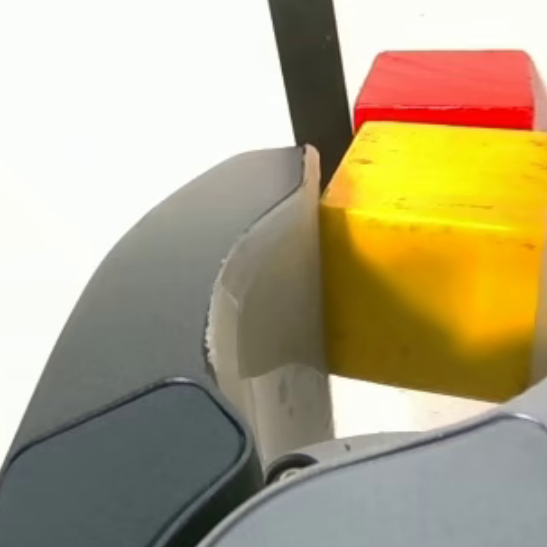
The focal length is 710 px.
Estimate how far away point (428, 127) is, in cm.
14.1
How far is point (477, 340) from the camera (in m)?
0.117
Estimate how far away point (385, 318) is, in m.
0.120
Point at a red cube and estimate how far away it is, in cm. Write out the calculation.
Pixel: (445, 91)
Endpoints: (360, 89), (535, 89)
Size in the image = 535 - 360 = 175 px
True size ≈ 4.0 cm
Depth = focal length * true size / size in the image = 710 * 4.0 / 175 = 16.2 cm
